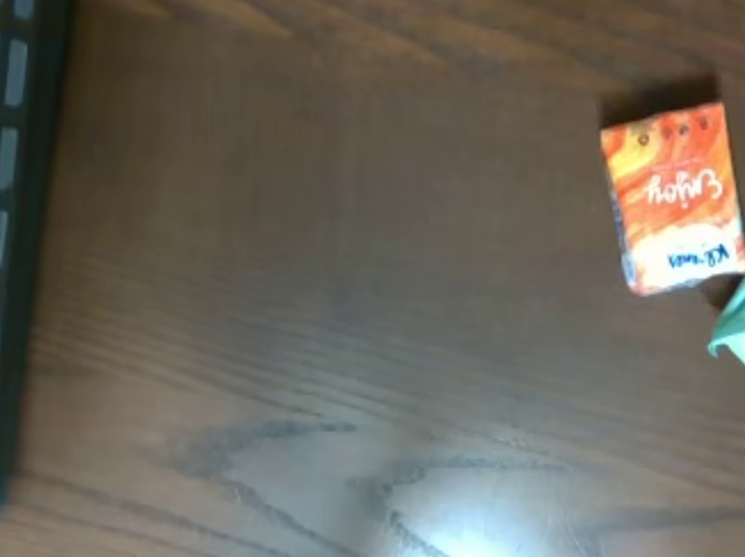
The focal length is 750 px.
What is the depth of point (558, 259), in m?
0.36
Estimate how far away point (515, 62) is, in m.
0.34
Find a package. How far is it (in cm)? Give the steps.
Location: (666, 151)
Opposite edges: (660, 115), (690, 284)
Apparent size = √((690 − 660)² + (284 − 115)²) = 172 px
Physical size ≈ 7.3 cm
Distance = focal length × physical size ÷ apparent size = 750 × 7.3 ÷ 172 = 31.8 cm
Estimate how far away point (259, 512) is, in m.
0.40
